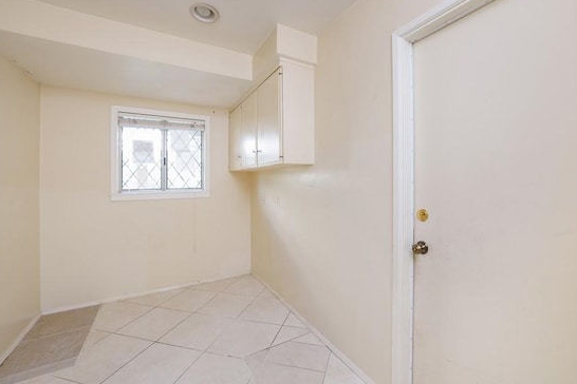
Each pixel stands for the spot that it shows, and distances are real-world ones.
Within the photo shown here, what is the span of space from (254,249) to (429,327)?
2357 mm

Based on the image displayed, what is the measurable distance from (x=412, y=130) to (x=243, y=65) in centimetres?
159

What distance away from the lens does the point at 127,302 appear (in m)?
2.72

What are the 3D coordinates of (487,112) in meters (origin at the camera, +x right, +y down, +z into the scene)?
(0.81, -0.32, 0.95)

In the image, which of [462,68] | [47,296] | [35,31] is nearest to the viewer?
[462,68]

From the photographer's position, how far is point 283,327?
7.00 ft

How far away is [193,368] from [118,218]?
1.78 m

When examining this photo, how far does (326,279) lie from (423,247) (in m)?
0.86

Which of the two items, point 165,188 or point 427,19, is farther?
point 165,188

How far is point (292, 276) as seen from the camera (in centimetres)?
237

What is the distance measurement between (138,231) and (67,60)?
165 cm

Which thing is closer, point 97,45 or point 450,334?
point 450,334

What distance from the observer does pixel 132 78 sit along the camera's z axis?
225 centimetres

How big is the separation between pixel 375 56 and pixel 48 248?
126 inches

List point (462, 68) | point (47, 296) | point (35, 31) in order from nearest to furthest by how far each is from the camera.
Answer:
1. point (462, 68)
2. point (35, 31)
3. point (47, 296)

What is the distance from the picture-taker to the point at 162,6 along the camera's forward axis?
65.4 inches

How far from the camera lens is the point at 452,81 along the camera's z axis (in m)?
1.07

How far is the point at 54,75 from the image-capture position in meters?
2.20

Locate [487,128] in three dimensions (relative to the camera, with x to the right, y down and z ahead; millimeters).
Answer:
(813, -260, 958)

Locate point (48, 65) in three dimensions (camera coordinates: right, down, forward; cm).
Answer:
(-177, -94, 201)

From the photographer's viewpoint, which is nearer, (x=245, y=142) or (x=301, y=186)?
(x=301, y=186)

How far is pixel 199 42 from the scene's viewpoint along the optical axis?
81.0 inches

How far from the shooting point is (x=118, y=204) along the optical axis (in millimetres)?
2773
